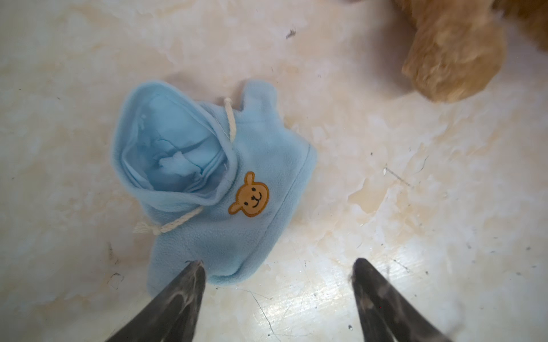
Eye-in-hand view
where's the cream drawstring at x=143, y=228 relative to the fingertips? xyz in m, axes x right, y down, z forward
(-0.130, 0.009, 0.093)
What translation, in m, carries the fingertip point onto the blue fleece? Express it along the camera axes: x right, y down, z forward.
(-0.090, -0.047, 0.087)
